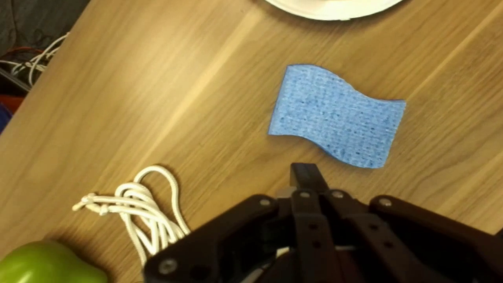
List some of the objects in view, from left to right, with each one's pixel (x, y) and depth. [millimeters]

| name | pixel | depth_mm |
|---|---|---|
| green pear | [43, 261] | 273 |
| white cable | [129, 199] | 290 |
| blue sponge | [313, 103] | 257 |

